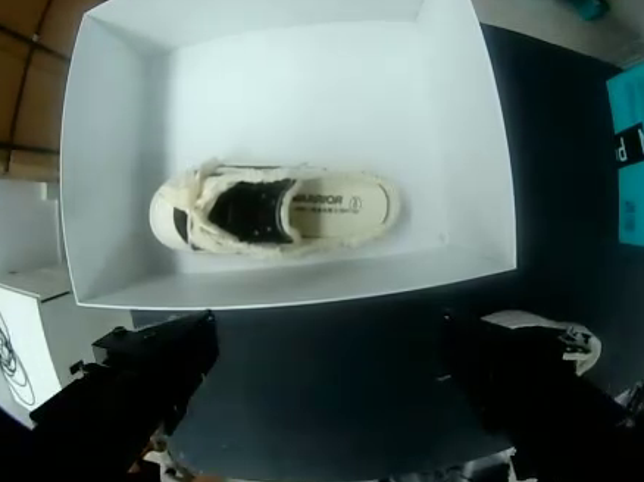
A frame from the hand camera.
Does point (497, 118) fall at a range of less than 50 centimetres from the camera? Yes or no?
Answer:
Yes.
What's nearer the camera in this picture, point (465, 24) or point (556, 135)?
Answer:
point (465, 24)
What's the depth of point (524, 115) in this frame? Give it in cm. Leave out the unit.
Answer:
32.6
Let me know the depth of point (344, 68). Give it in cm. Leave out the unit.
Answer:
32.1
Please tell me the depth of point (378, 53) as seen from the camera. Give it in cm. Leave out the unit.
Answer:
31.9
Range to point (268, 444)? Give it in cm. Leave out the unit.
Answer:
38.0
If you measured straight from point (524, 115) to point (268, 444) with a ruler, what would you get? Give it in cm. Leave out the unit.
Answer:
58.3
